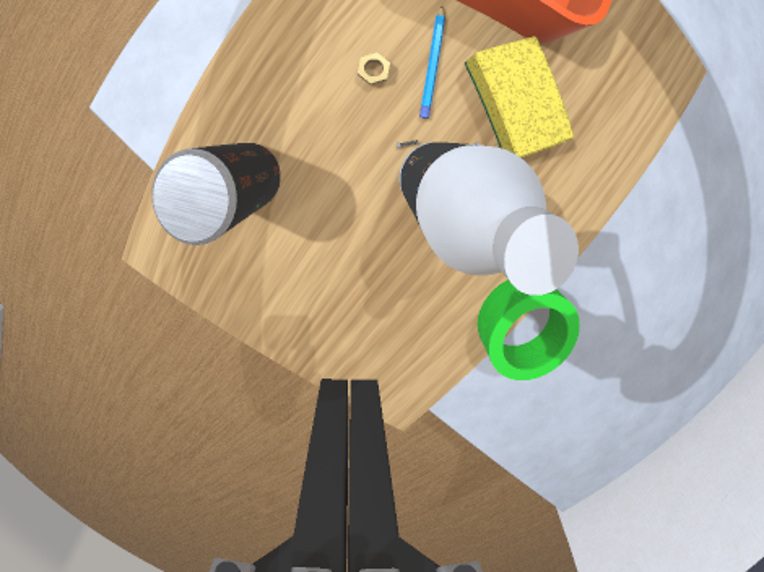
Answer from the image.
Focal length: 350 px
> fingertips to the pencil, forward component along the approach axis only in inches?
9.5 inches.
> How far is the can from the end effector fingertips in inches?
6.5 inches.
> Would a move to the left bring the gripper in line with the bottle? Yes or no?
No.
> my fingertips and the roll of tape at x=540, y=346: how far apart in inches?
13.2 inches.
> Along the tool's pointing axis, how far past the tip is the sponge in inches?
8.2 inches.
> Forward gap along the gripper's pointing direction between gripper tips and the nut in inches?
9.5 inches.
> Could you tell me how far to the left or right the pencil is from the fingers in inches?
2.7 inches right.
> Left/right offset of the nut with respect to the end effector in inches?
0.8 inches right.
